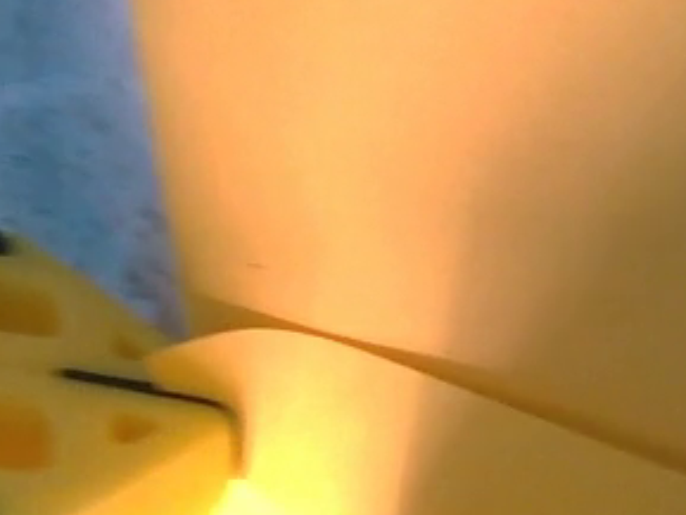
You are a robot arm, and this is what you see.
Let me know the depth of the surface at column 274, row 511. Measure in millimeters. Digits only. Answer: 116
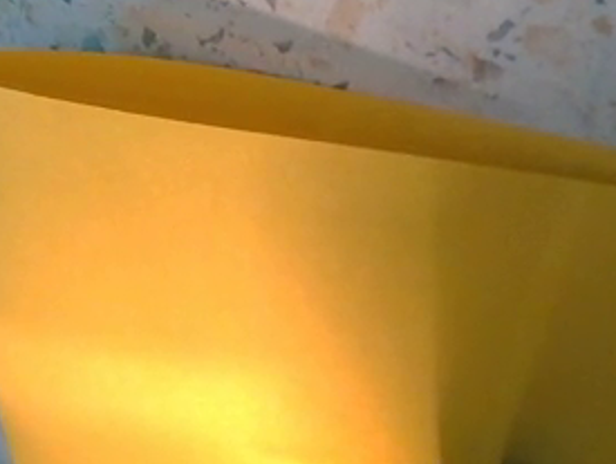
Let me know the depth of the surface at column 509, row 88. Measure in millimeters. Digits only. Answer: 74
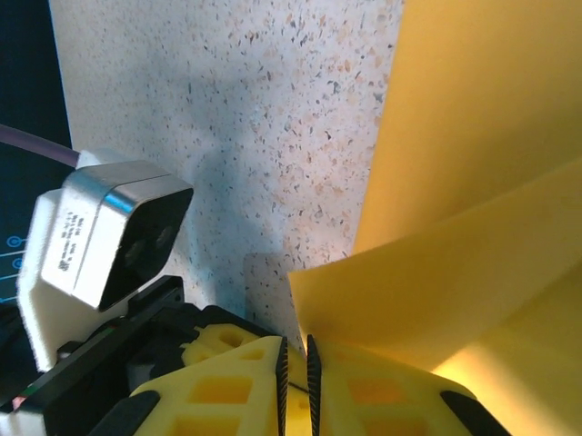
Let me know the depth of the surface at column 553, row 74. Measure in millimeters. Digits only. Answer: 70
